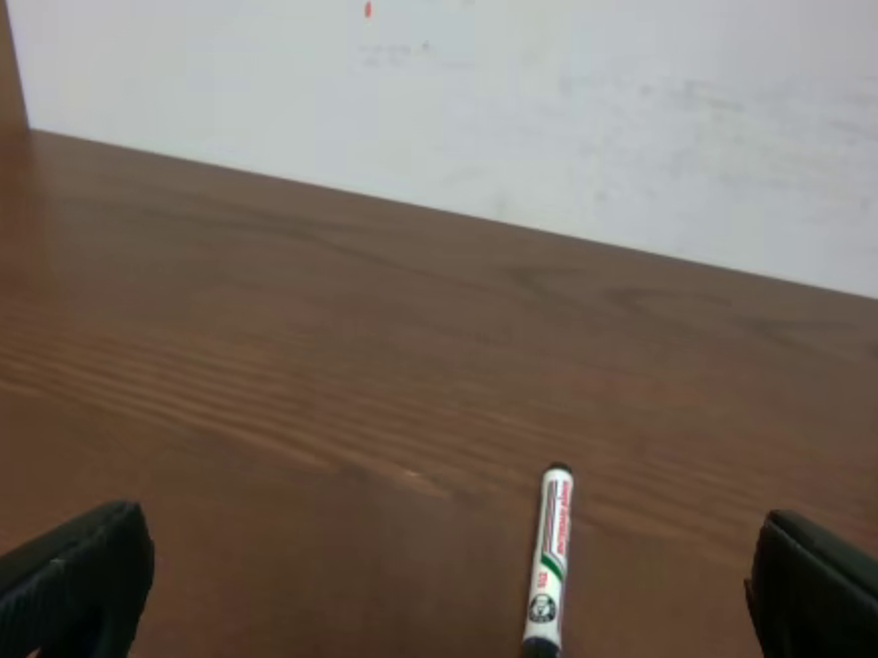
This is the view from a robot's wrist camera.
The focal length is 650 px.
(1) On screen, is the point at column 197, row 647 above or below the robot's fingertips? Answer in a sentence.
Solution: The point at column 197, row 647 appears below the robot's fingertips in the picture.
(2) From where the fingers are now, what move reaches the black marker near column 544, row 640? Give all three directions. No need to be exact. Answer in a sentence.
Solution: I'd say 37 millimeters to the right, 152 millimeters down and 98 millimeters forward.
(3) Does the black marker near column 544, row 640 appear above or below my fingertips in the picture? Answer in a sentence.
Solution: The black marker near column 544, row 640 appears below the fingertips in the picture.
